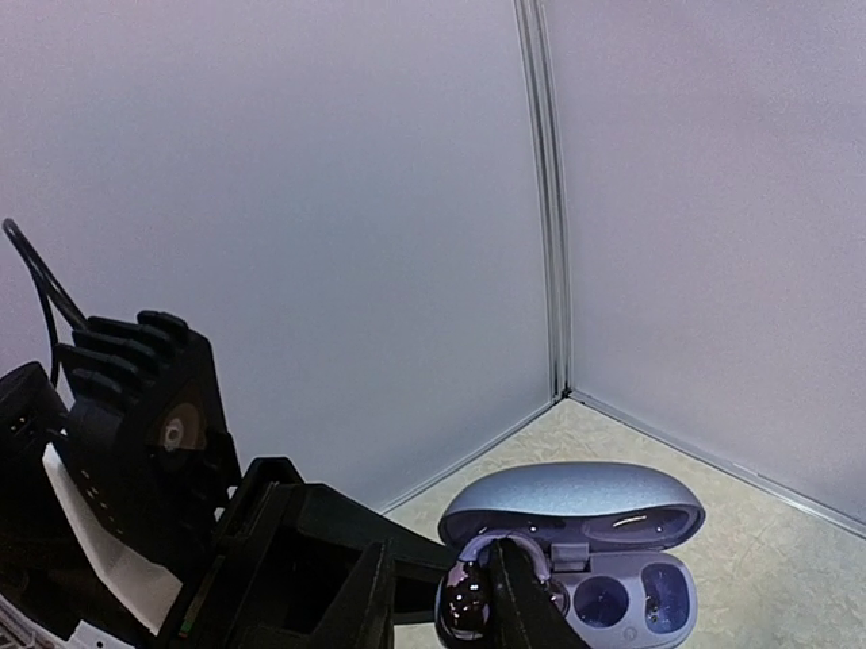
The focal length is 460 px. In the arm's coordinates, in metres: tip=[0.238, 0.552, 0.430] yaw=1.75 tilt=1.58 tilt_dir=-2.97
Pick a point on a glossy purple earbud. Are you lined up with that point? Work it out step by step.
Glossy purple earbud: at (470, 599)
Spot straight below the gripper: (442, 565)
Gap right in the image ≈ 0.006 m
Gap up in the image ≈ -0.010 m
Image right, in the arm's axes = (cos(yaw), sin(yaw)) = (cos(1.75), sin(1.75)) = (-0.178, 0.984)
Image up, in the arm's axes = (-sin(yaw), cos(yaw)) = (-0.984, -0.178)
Move = gap right * image right + gap up * image up = 0.006 * (-0.178, 0.984) + (-0.010) * (-0.984, -0.178) = (0.009, 0.008) m
Goal = tip + move = (0.238, 0.552) + (0.009, 0.008) = (0.247, 0.560) m
Distance to move = sqrt(0.009^2 + 0.008^2) = 0.012 m
Lined up (within 0.02 m)? 0.012 < 0.02, so yes
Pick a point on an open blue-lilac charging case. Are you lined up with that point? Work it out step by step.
Open blue-lilac charging case: at (596, 521)
Spot straight below the gripper: (442, 565)
Gap right in the image ≈ 0.036 m
Gap up in the image ≈ 0.004 m
Image right, in the arm's axes = (cos(yaw), sin(yaw)) = (cos(1.75), sin(1.75)) = (-0.178, 0.984)
Image up, in the arm's axes = (-sin(yaw), cos(yaw)) = (-0.984, -0.178)
Move = gap right * image right + gap up * image up = 0.036 * (-0.178, 0.984) + 0.004 * (-0.984, -0.178) = (-0.010, 0.035) m
Goal = tip + move = (0.238, 0.552) + (-0.010, 0.035) = (0.228, 0.587) m
Distance to move = sqrt((-0.010)^2 + 0.035^2) = 0.036 m
Lined up (within 0.02 m)? 0.036 >= 0.02, so no
